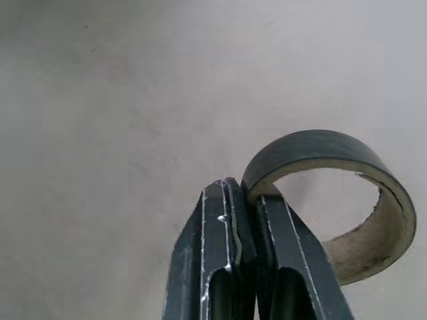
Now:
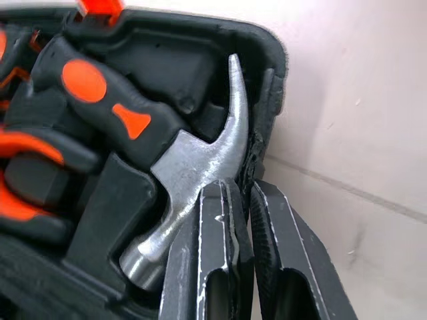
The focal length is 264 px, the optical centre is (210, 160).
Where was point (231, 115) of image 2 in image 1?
out of view
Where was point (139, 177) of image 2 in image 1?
out of view
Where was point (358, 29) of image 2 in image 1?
out of view
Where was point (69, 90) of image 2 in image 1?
out of view
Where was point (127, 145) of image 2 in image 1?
out of view
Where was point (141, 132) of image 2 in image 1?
out of view
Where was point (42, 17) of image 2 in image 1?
out of view
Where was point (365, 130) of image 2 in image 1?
out of view
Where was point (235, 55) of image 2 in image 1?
out of view
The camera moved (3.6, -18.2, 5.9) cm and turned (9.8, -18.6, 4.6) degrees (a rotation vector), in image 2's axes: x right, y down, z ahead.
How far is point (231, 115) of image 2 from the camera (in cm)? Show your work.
Same point in image 1: out of view, so can't triangulate
Depth by eye ≈ 10.4 cm
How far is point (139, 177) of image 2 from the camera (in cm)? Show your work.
Same point in image 1: out of view, so can't triangulate
Depth by eye ≈ 11.0 cm
